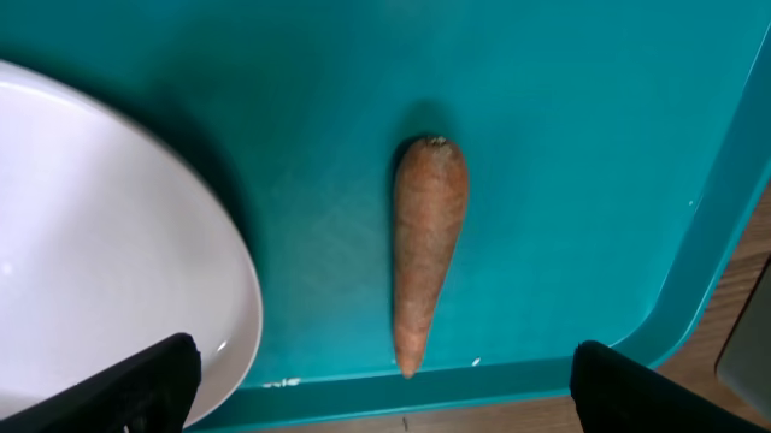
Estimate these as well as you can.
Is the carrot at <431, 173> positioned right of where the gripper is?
yes
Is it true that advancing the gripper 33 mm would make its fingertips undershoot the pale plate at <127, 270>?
yes
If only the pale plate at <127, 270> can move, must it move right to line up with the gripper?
yes
